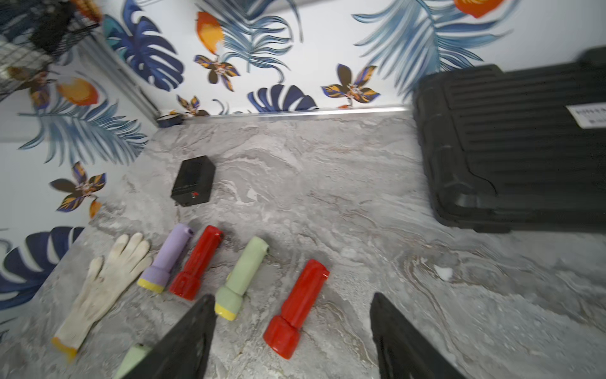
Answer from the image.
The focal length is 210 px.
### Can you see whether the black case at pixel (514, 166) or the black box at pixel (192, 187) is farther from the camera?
the black box

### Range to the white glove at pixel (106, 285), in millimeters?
438 mm

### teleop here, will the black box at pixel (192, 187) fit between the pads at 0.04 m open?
no

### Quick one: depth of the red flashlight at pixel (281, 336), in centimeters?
27.7 cm

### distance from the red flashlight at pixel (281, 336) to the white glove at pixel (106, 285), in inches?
15.9 in

